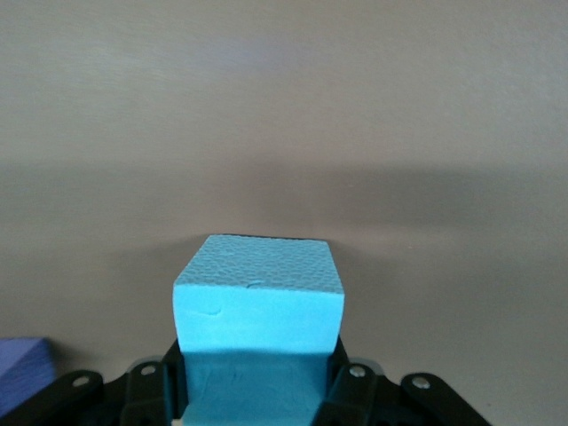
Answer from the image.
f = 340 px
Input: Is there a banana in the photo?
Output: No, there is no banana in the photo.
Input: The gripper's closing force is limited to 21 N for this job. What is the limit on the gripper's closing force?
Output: 21 N
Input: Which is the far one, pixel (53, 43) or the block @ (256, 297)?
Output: pixel (53, 43)
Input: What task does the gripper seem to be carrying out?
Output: It seems to be gripping or picking up a light blue foam block.
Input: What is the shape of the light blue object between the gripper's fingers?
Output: A rectangular block
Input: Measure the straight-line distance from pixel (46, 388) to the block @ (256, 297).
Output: 0.070 m
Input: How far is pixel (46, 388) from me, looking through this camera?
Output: 0.104 m
